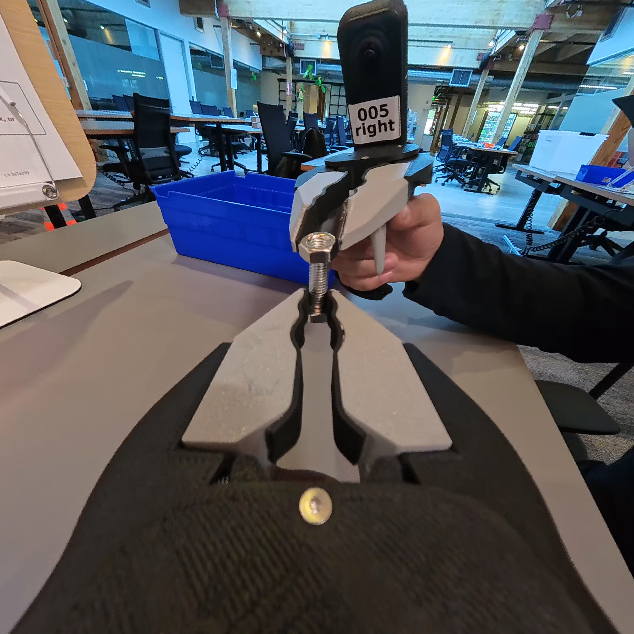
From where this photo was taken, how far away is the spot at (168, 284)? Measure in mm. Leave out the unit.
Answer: 375
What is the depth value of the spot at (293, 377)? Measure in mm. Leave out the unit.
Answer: 82
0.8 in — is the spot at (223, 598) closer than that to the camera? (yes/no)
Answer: no
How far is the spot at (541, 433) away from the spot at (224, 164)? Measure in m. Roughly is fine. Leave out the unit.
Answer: 4.81
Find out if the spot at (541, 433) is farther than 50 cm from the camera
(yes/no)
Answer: no
